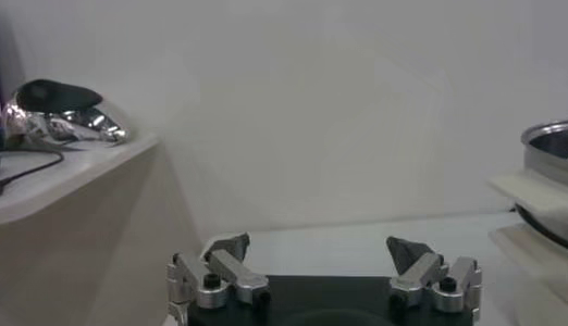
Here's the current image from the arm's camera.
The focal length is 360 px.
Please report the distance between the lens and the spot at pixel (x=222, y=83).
approx. 63.6 cm
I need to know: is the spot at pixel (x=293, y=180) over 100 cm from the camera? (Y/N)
N
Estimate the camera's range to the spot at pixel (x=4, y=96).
approx. 66.5 cm
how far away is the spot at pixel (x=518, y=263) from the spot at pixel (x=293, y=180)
approx. 42.0 cm
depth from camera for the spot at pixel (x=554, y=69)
approx. 58.1 cm
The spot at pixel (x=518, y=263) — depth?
approx. 31.0 cm
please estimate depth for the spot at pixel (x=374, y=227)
approx. 66.3 cm
